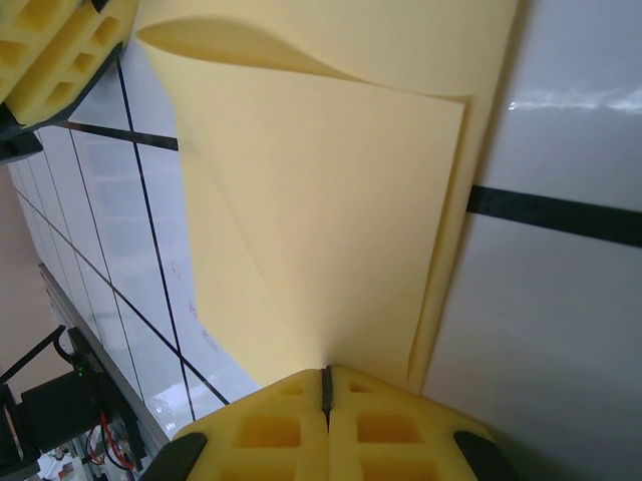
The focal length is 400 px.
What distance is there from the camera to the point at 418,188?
2.38 inches

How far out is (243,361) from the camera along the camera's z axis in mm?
131

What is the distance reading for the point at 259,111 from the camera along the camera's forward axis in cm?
8.3

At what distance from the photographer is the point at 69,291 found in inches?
16.68

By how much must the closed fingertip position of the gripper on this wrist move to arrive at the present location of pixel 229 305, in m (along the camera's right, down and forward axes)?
(-0.031, -0.015, 0.033)

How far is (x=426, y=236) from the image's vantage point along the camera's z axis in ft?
0.205

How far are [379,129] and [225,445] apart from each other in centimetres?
5.5

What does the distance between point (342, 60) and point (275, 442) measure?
0.068 meters

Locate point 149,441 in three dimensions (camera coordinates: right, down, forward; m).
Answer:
(-0.139, 0.160, 0.319)

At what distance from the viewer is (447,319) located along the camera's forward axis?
0.065 meters

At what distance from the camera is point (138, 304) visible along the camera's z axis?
0.214m

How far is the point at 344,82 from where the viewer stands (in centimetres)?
6.5

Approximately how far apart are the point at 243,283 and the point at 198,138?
42 mm

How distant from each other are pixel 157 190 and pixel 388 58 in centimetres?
11.1

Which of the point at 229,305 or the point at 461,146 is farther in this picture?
the point at 229,305

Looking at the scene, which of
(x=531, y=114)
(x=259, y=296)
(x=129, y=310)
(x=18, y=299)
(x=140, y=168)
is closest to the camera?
(x=531, y=114)

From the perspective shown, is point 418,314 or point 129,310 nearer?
point 418,314

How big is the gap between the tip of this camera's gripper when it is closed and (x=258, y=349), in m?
0.034

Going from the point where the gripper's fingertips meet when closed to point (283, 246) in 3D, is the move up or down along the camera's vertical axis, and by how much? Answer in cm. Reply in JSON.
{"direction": "up", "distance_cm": 3.4}

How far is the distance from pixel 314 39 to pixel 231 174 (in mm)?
43

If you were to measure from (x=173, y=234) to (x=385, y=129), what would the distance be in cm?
10.7

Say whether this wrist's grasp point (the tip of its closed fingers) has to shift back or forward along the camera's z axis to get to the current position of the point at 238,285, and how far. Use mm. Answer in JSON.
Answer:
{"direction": "forward", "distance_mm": 25}

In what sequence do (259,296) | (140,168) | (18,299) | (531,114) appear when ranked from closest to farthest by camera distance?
(531,114) < (259,296) < (140,168) < (18,299)

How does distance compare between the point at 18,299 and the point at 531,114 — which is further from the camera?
the point at 18,299

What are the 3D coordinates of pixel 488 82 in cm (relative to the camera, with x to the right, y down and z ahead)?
(2.1, -2.0, 4.9)

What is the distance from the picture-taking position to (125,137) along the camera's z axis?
0.153m

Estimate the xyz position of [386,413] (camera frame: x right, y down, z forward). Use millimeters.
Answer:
(12, 30, 70)
